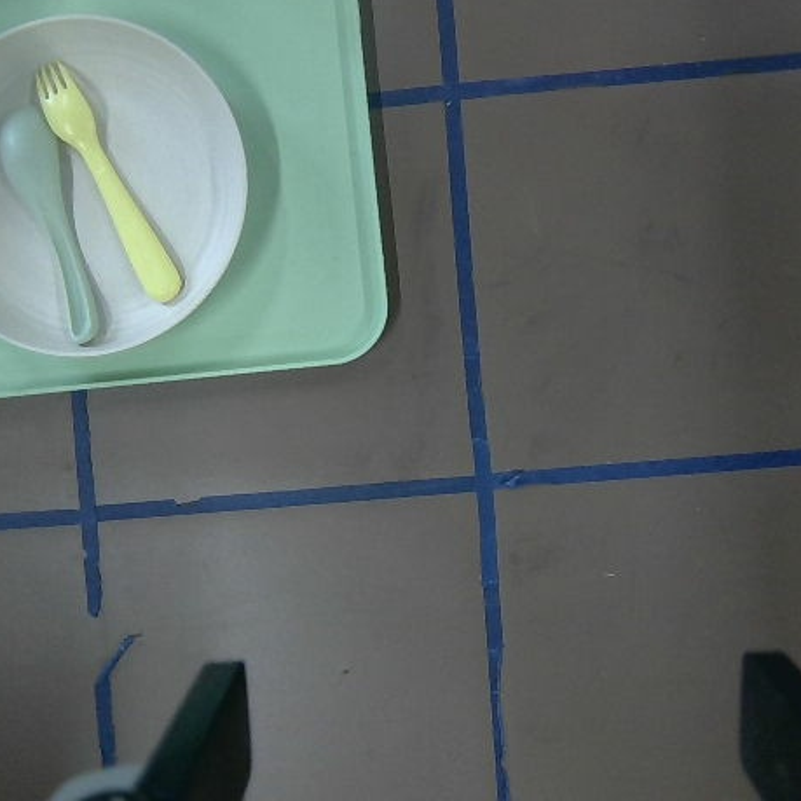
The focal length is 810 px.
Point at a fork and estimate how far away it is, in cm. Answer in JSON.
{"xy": [67, 110], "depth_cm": 47.8}
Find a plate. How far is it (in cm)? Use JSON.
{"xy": [164, 116], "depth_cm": 49.0}
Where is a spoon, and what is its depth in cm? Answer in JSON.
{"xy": [28, 145], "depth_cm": 48.8}
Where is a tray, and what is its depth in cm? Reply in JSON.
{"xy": [273, 28], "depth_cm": 48.8}
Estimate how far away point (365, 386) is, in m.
0.493
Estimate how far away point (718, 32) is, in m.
0.483
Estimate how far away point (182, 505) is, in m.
0.498
